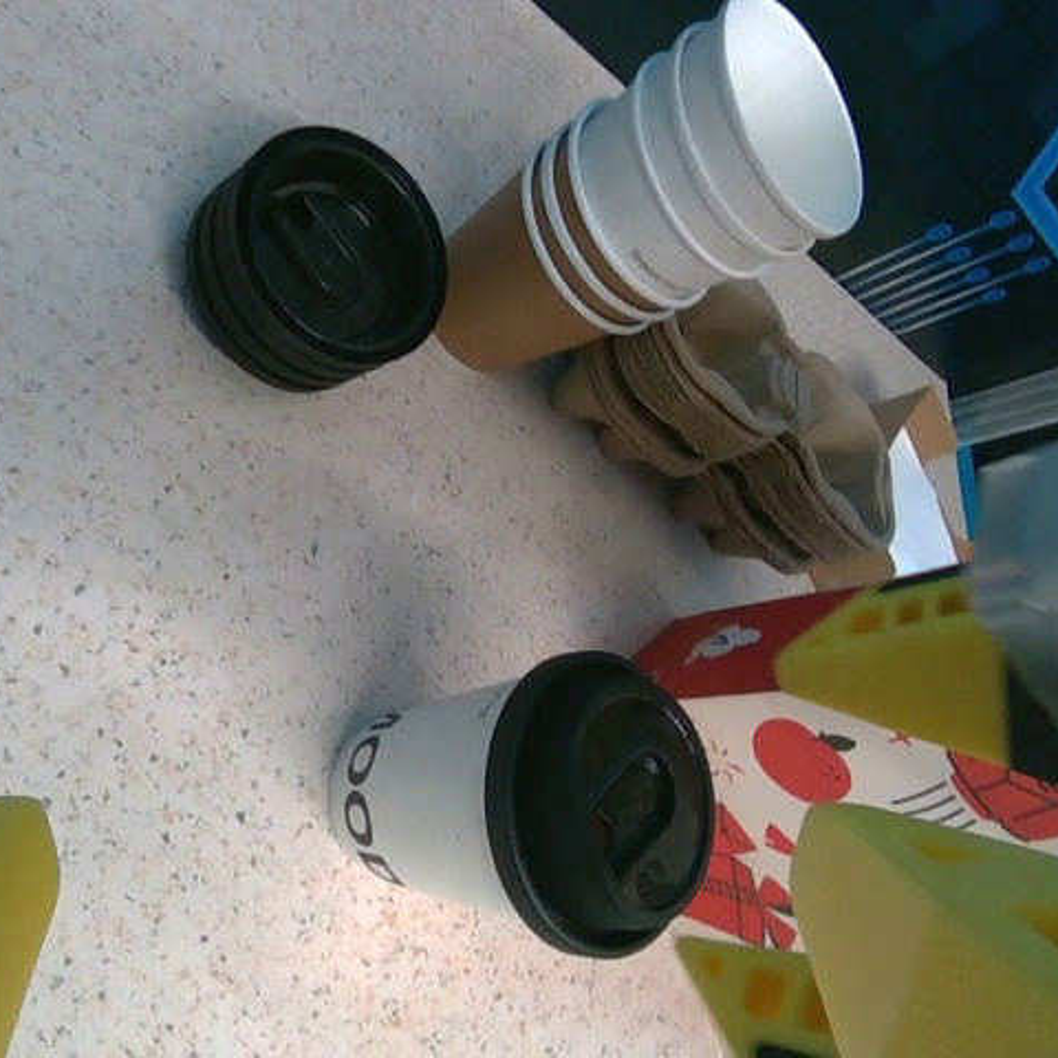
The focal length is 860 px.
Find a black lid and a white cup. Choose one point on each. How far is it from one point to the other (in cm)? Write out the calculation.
Black lid: pixel (598, 761), depth ≈ 24.5 cm
White cup: pixel (770, 131), depth ≈ 27.6 cm
Offset across the image ≈ 20.5 cm
Depth offset = 27.6 − 24.5 = 3.1 cm
Straight-line distance = √(offset across the image² + depth offset²) = √(20.5² + 3.1²) = 20.7 cm
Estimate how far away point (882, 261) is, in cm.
73.0
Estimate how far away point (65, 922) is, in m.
0.258
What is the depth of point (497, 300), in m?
0.362
